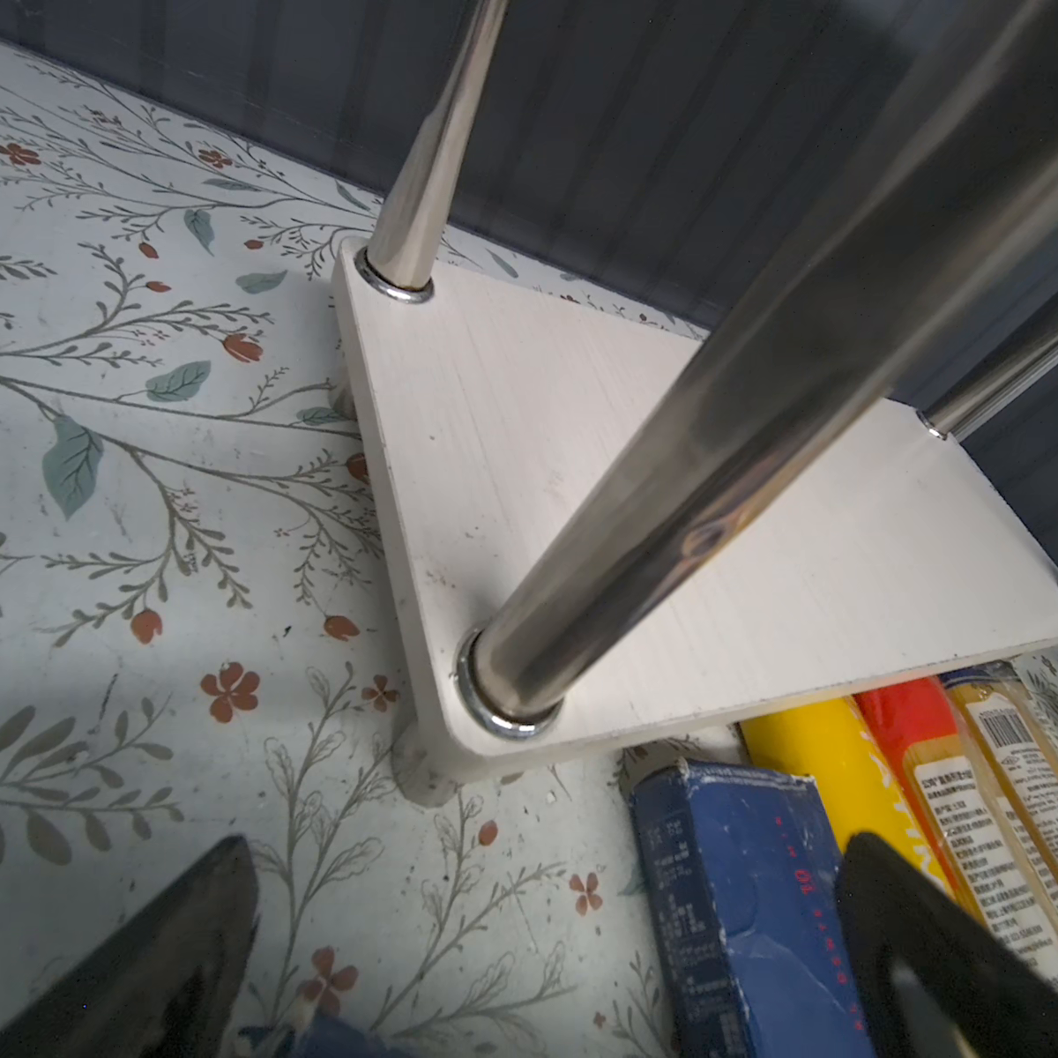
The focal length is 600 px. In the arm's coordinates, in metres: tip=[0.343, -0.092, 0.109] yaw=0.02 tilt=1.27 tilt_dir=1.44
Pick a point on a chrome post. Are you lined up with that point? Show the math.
Chrome post: pixel (1014, 119)
Spot straight below the gripper: (374, 983)
Gap right in the picture ≈ 0.005 m
Gap up in the picture ≈ 0.042 m
Picture right, in the arm's axes = (cos(yaw), sin(yaw)) = (cos(0.02), sin(0.02)) = (1.000, 0.020)
Picture up, in the arm's axes = (-sin(yaw), cos(yaw)) = (-0.020, 1.000)
Move = gap right × picture right + gap up × picture up = 0.005 × (1.000, 0.020) + 0.042 × (-0.020, 1.000) = (0.004, 0.042) m
Goal = tip + move = (0.343, -0.092) + (0.004, 0.042) = (0.347, -0.050) m
Distance to move = √(0.004² + 0.042²) = 0.042 m
Lined up (within 0.02 m)? 0.042 ≥ 0.02, so no
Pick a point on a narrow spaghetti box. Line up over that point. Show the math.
Narrow spaghetti box: pixel (732, 828)
Spot straight below the gripper: (374, 983)
Gap right in the picture ≈ 0.103 m
Gap up in the picture ≈ 0.041 m
Picture right, in the arm's axes = (cos(yaw), sin(yaw)) = (cos(0.02), sin(0.02)) = (1.000, 0.020)
Picture up, in the arm's axes = (-sin(yaw), cos(yaw)) = (-0.020, 1.000)
Move = gap right × picture right + gap up × picture up = 0.103 × (1.000, 0.020) + 0.041 × (-0.020, 1.000) = (0.102, 0.043) m
Goal = tip + move = (0.343, -0.092) + (0.102, 0.043) = (0.445, -0.049) m
Distance to move = √(0.102² + 0.043²) = 0.111 m
Lined up already (within 0.02 m)? 0.111 ≥ 0.02, so no
